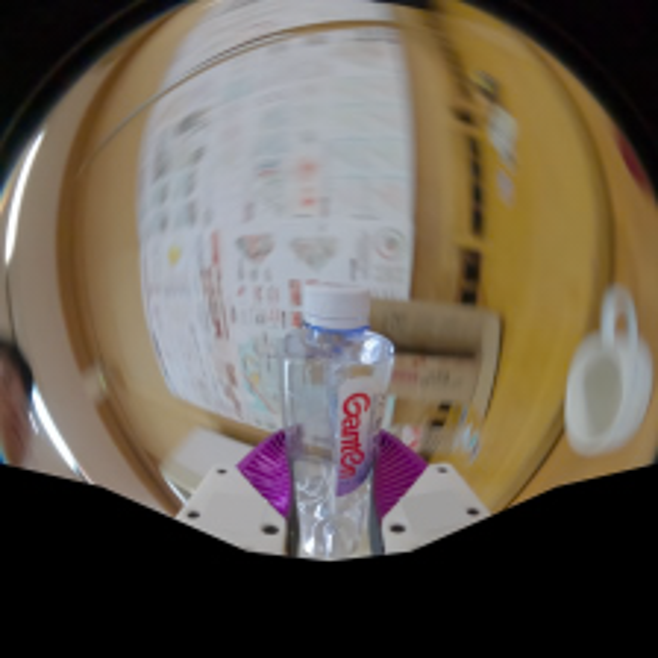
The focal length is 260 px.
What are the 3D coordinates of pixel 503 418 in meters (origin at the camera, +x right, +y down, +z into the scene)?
(0.297, 0.155, 0.342)

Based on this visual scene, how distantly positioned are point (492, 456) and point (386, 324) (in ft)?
1.203

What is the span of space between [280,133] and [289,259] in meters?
0.413

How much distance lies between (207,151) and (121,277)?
0.870 m

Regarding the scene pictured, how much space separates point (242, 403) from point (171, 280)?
24.19 inches

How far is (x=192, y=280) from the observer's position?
88.8 cm

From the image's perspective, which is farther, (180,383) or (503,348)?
(180,383)

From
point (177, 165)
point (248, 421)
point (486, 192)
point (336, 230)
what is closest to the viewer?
point (486, 192)

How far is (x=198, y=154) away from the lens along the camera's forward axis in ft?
2.264

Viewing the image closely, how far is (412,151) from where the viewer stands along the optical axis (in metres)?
0.539

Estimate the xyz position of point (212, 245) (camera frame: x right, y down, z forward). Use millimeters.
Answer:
(-410, -292, 807)

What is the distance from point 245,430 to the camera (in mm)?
1112

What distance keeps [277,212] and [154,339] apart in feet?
3.059

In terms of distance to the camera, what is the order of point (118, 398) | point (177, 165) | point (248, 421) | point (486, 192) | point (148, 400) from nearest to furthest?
point (486, 192), point (177, 165), point (248, 421), point (148, 400), point (118, 398)

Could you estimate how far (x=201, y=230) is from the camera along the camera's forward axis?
800 millimetres

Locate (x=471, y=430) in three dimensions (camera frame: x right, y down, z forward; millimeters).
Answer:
(324, 233, 486)

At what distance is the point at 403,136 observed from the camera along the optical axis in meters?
0.524

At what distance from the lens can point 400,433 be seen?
0.596 metres

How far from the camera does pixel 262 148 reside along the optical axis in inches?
24.89

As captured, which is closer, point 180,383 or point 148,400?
point 180,383

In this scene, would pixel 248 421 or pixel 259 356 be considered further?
pixel 248 421

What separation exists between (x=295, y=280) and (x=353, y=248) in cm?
20.5

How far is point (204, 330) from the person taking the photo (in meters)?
0.956
